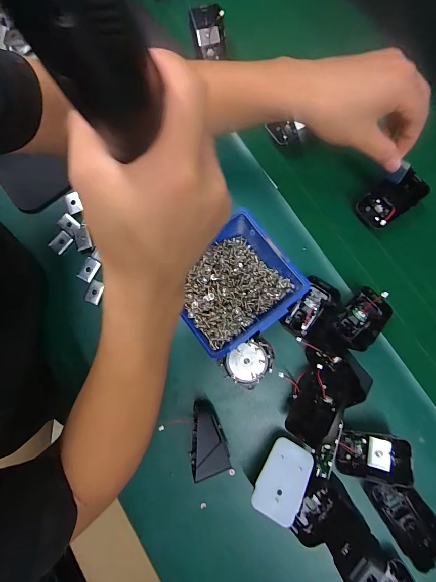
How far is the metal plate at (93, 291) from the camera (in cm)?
36.5
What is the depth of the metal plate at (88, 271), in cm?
37.0
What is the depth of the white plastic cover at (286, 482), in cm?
29.5
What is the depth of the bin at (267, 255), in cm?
33.3
